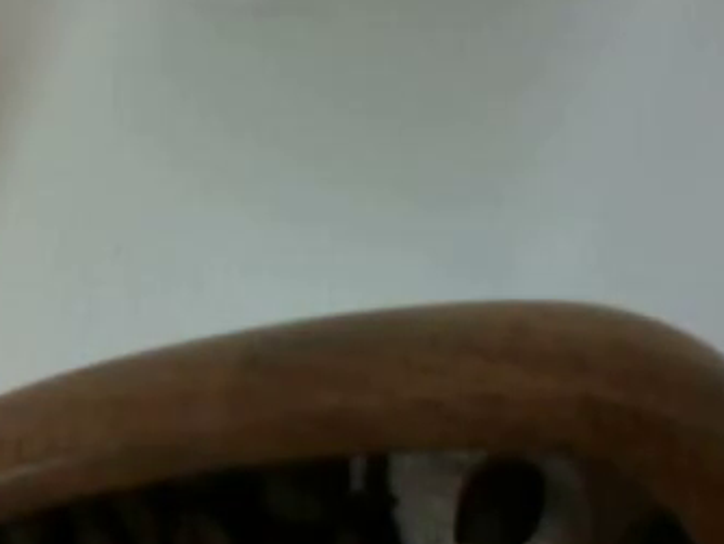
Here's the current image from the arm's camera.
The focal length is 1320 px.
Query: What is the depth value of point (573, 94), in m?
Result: Roughly 0.333 metres.
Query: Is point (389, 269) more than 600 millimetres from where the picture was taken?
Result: No
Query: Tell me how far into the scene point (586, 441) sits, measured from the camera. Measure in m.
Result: Estimated at 0.107 metres.
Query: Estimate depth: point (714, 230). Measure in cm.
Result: 33.6 centimetres, roughly.
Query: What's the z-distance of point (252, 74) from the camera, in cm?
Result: Looks like 33.5 centimetres.
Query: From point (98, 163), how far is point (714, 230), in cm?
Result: About 15.5 centimetres, straight-line.
